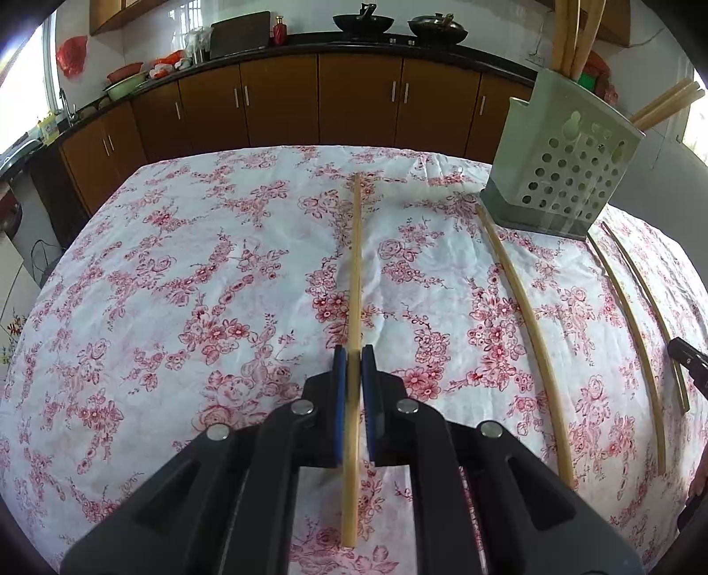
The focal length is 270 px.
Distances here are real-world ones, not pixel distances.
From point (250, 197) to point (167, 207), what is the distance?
0.092 meters

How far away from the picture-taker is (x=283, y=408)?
0.077 m

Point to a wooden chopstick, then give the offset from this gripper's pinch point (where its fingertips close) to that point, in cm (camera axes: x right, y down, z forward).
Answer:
[355, 266], offset (0.2, -4.9, 3.8)

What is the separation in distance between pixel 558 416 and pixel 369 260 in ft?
0.496

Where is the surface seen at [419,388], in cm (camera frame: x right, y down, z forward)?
(3.2, 4.8, 12.2)

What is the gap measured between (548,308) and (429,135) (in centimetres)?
129.8

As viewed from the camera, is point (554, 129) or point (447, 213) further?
point (447, 213)

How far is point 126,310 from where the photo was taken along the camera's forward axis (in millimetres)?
139

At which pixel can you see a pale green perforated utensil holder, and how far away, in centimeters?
(562, 168), 15.4 centimeters

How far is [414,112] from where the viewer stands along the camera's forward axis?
1.076 meters

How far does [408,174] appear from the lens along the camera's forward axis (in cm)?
25.0

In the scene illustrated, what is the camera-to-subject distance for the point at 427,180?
0.813 feet

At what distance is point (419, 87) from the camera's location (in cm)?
97.2

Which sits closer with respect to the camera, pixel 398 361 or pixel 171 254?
pixel 398 361

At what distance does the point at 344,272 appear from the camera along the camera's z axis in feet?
0.544

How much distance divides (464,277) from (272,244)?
131mm

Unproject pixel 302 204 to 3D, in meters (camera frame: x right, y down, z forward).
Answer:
(-0.040, -0.068, 0.211)

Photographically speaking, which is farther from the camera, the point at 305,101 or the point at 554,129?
the point at 305,101

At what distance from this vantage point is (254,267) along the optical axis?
0.166 metres
